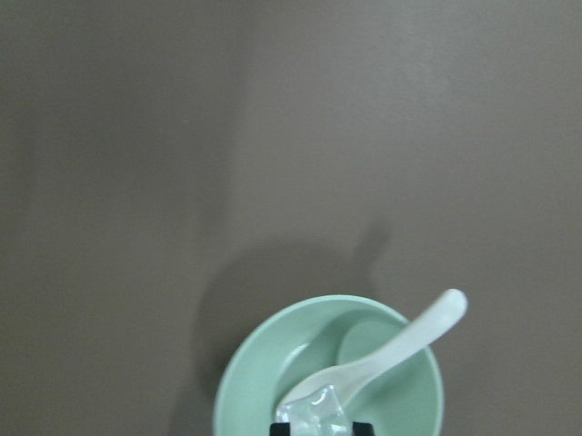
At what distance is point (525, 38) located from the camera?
0.332 m

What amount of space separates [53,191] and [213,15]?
0.521 feet

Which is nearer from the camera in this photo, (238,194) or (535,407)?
(238,194)

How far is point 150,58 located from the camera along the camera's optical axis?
0.284 metres

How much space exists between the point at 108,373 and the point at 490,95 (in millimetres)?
336

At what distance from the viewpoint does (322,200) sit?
298mm

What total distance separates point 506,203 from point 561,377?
0.141 m

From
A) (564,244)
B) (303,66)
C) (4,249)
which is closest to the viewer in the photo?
(4,249)

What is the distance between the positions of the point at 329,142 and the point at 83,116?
0.165 metres

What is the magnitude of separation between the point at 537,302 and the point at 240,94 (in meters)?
0.271

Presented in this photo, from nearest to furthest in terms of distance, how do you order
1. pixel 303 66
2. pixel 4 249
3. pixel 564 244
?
pixel 4 249 → pixel 303 66 → pixel 564 244

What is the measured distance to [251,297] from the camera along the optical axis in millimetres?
287

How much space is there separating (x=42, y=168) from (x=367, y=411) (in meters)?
0.257

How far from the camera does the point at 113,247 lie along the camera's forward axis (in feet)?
0.897

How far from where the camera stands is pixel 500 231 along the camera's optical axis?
0.320 m

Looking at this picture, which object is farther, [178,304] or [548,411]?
[548,411]

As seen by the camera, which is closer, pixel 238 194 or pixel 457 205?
pixel 238 194

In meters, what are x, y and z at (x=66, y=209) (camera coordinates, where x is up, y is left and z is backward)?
(0.007, 0.143, -0.270)

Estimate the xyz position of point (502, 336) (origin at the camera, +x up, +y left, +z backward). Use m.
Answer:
(-0.087, -0.158, -0.316)

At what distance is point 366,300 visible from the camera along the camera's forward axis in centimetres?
25.0

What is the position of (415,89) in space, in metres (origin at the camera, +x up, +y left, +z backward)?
(0.098, -0.092, -0.314)

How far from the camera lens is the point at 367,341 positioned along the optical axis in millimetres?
259

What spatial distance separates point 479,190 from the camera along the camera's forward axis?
31.9 centimetres
